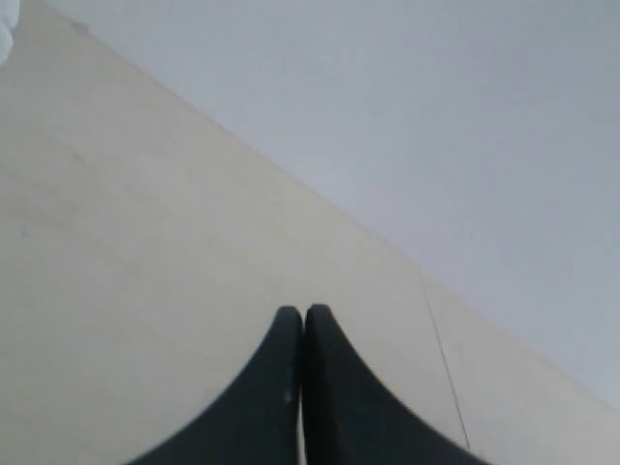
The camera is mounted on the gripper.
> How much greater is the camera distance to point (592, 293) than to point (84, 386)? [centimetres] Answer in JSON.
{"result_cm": 48.1}
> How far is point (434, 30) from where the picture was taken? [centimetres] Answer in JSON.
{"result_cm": 59.3}
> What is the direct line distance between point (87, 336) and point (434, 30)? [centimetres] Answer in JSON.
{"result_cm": 51.0}
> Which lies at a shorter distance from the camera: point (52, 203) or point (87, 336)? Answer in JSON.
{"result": "point (87, 336)"}
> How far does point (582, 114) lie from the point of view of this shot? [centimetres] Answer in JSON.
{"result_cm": 63.2}
